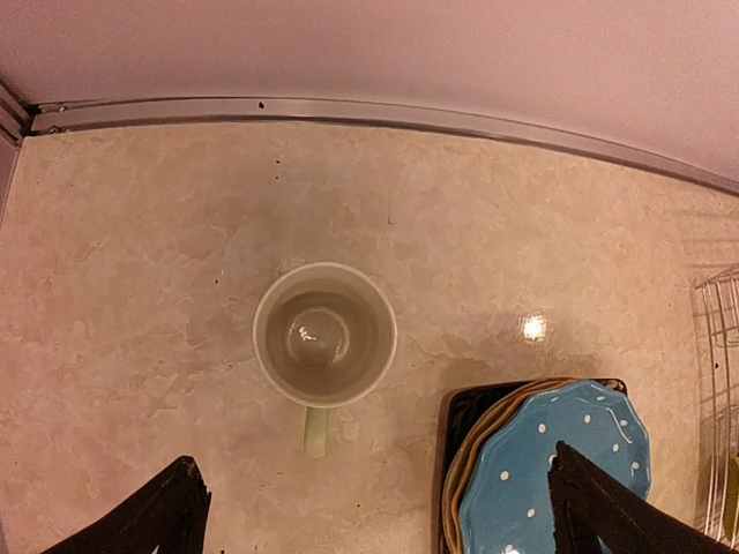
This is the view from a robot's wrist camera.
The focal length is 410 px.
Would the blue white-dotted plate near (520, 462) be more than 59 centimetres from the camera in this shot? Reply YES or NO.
NO
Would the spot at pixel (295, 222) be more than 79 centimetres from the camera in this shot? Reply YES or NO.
NO
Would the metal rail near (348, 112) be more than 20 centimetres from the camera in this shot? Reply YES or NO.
YES
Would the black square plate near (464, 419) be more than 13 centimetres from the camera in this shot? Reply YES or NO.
YES
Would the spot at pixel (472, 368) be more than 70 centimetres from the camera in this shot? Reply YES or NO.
NO
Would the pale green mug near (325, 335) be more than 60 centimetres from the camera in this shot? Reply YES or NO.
NO
